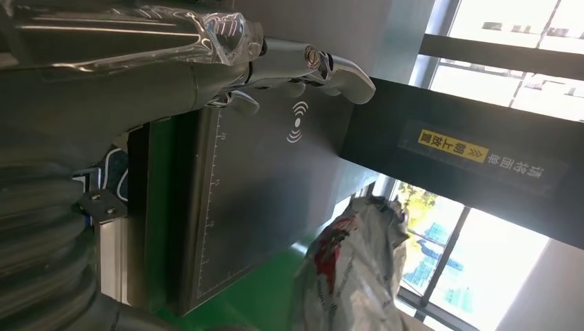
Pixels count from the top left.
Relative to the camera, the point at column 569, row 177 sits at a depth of 32.5 cm.
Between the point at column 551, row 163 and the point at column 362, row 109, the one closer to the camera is the point at column 551, row 163.
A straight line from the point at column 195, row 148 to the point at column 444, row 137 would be 32.6 cm long.
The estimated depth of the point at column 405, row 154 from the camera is 43.9 cm.
